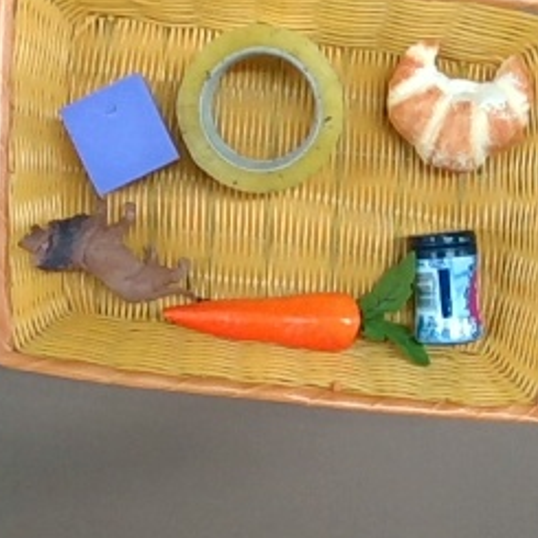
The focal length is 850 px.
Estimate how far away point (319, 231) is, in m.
0.635
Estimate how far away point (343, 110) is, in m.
0.583
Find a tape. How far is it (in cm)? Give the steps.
Pixel: (328, 115)
Edge pixels: (189, 156), (328, 64)
Size in the image = √((328 - 189)² + (156 - 64)²) = 167 px
Physical size ≈ 11.4 cm
Depth = focal length × physical size / size in the image = 850 × 11.4 / 167 = 58.0 cm
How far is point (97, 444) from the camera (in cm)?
64.2
